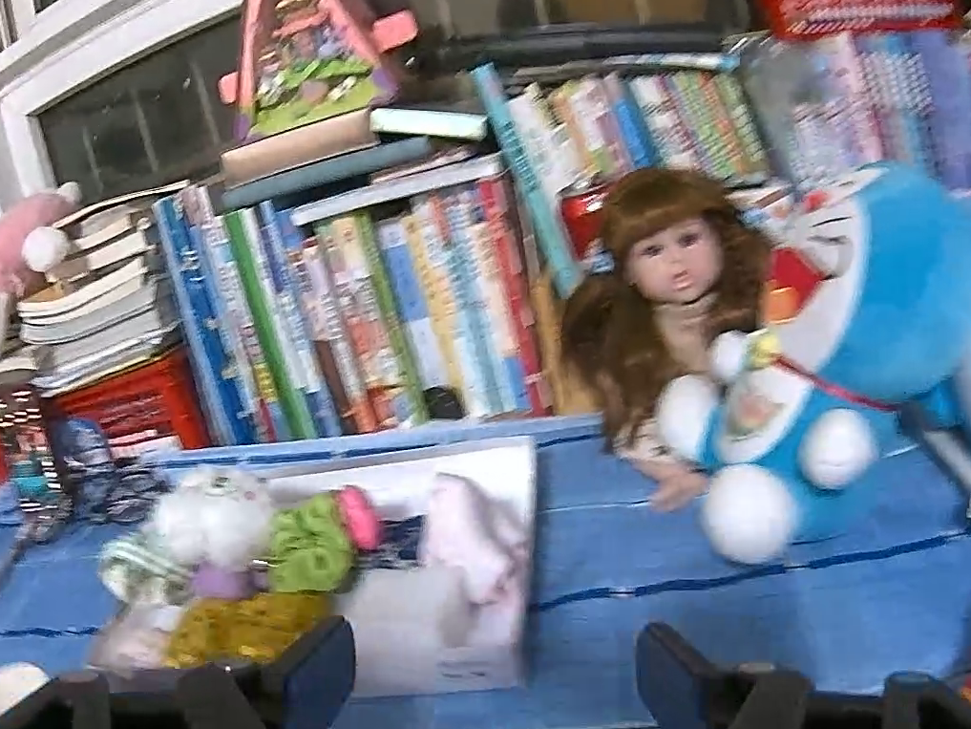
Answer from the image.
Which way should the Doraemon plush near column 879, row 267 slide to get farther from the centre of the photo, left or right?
right
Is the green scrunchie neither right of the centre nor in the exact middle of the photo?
yes
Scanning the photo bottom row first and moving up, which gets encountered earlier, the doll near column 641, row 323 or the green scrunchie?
the green scrunchie
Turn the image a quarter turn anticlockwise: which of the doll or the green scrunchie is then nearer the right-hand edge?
the green scrunchie
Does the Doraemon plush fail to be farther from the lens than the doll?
yes
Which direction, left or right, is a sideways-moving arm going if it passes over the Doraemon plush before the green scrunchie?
left
